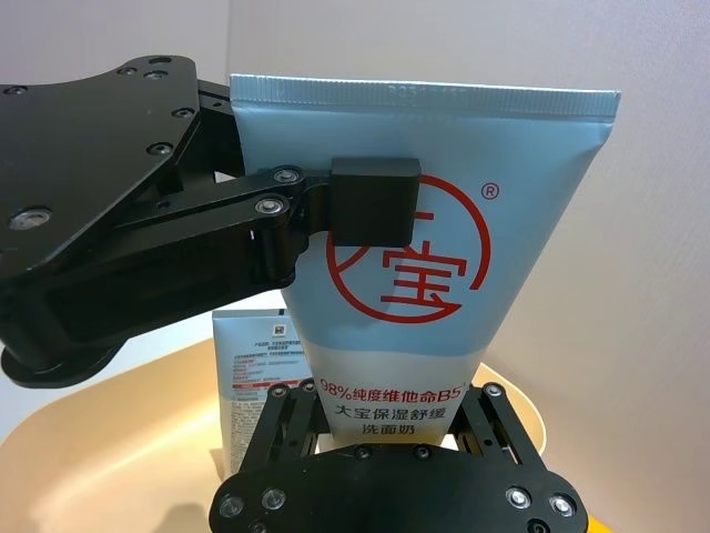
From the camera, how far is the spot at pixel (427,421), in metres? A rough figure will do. 0.13 metres from the camera.
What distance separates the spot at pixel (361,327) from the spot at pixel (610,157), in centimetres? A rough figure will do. Around 28 centimetres, point to point.
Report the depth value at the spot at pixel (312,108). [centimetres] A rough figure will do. Roughly 9 centimetres from the viewpoint.
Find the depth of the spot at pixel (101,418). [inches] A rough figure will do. Roughly 13 inches.
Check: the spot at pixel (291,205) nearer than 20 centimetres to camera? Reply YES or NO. YES.
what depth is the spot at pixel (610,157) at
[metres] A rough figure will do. Depth: 0.31 metres.
